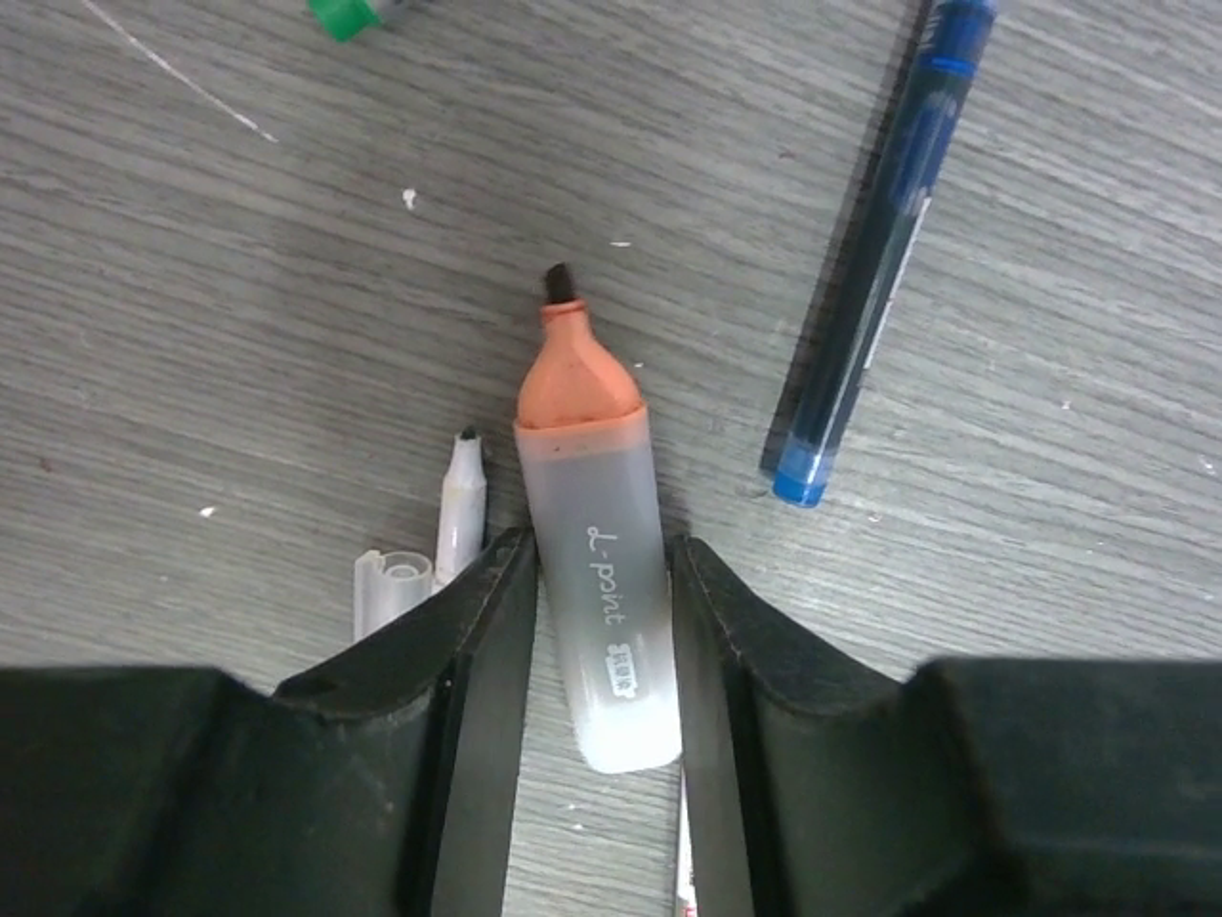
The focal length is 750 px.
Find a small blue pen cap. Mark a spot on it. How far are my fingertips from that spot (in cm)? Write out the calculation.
Where the fingertips would meet: at (600, 546), depth ≈ 14.9 cm
Small blue pen cap: at (804, 469), depth ≈ 13.9 cm
Forward = object depth - fingertip depth = 13.9 - 14.9 = -1.0 cm
Right of the fingertips ≈ 3.8 cm
Down from the fingertips ≈ -1.6 cm
Total distance = sqrt(forward^2 + right^2 + down^2) = sqrt((-1.0)^2 + 3.8^2 + (-1.6)^2) = 4.2 cm
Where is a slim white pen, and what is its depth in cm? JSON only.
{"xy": [464, 486], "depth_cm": 14.0}
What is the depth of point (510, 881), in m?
0.18
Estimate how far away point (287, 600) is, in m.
0.15
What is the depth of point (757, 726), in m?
0.07
